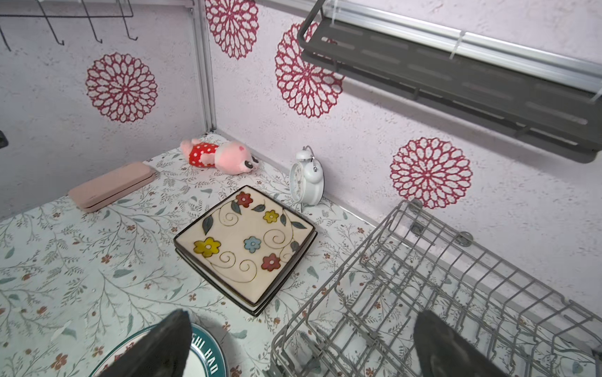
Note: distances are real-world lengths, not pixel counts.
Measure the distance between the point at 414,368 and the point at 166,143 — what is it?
89.4 cm

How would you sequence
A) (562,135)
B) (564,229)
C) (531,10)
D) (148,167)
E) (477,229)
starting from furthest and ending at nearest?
(148,167) → (477,229) → (564,229) → (531,10) → (562,135)

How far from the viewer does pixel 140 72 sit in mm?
658

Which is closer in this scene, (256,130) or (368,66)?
(368,66)

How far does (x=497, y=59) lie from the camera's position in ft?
1.20

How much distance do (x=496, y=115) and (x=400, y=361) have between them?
15.89 inches

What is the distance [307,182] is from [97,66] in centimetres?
57.3

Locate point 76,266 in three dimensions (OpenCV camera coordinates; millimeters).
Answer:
(-429, 140, 452)

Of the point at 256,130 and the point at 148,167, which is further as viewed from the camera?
the point at 256,130

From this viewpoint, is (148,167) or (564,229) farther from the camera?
(148,167)

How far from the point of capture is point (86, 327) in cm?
38.5

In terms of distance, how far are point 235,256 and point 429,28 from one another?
1.694 feet

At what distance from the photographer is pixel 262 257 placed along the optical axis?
0.46 meters

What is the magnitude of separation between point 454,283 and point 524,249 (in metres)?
0.15

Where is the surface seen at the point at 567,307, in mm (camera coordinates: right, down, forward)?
(547, 227, 473)

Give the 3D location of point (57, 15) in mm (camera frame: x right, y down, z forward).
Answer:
(-498, -330, 488)

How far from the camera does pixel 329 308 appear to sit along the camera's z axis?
455mm

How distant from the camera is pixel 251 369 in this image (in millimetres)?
371

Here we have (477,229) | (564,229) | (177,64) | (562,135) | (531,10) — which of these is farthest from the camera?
(177,64)

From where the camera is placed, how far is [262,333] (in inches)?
16.10

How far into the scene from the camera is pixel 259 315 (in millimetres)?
429

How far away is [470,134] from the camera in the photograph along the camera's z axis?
1.519 ft

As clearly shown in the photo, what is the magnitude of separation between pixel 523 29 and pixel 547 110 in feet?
0.42
